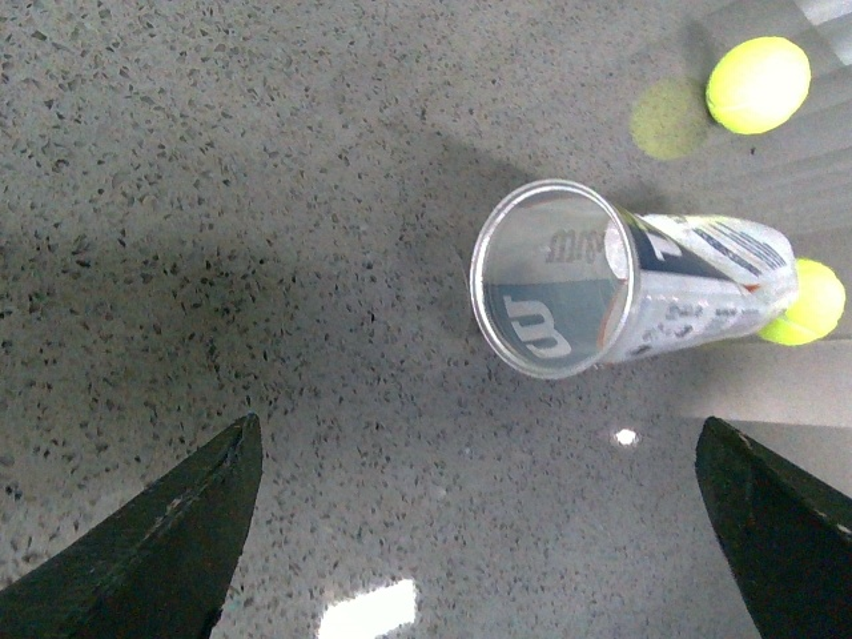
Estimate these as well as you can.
Measured against the claw, the yellow tennis ball near [759, 85] lies right.
The distance from the camera to the yellow tennis ball near [759, 85] is 37.8 centimetres.
